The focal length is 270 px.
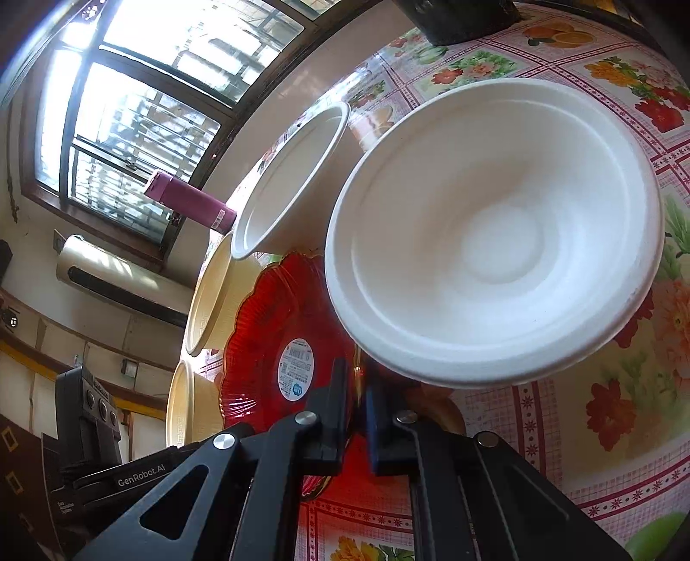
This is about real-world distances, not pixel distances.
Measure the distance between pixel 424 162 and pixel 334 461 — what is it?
132 millimetres

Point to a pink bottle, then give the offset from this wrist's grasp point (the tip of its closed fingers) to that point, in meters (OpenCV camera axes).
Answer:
[190, 203], offset (-0.337, -0.231, 0.325)

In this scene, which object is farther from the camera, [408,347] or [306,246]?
[306,246]

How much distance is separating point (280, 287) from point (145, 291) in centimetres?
194.0

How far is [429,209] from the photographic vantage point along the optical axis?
0.410 feet

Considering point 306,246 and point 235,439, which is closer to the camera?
point 235,439

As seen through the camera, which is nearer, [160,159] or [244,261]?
[244,261]

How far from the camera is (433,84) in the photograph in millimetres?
191

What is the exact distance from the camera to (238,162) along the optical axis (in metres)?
1.153

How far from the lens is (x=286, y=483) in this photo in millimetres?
52

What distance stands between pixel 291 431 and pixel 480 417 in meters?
0.071

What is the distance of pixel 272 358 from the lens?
203mm

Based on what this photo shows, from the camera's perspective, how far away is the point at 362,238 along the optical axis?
119 millimetres

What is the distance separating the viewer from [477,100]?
0.089 meters

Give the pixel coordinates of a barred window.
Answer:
[130,112]

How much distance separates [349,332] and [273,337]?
0.435 ft

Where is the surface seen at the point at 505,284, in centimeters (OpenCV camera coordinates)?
(6.5, -0.5, 9.9)

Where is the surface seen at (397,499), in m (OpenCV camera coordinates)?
(0.021, 0.094, 0.096)

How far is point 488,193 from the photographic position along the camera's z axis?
0.114 m
